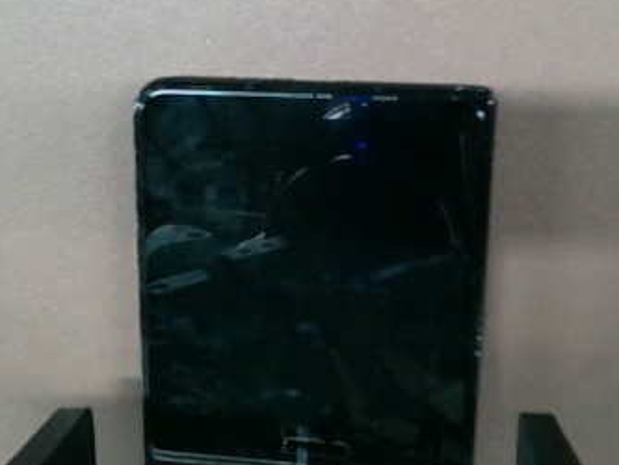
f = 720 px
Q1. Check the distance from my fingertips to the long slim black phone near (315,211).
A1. 2.2 in

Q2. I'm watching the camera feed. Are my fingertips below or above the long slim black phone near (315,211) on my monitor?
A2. below

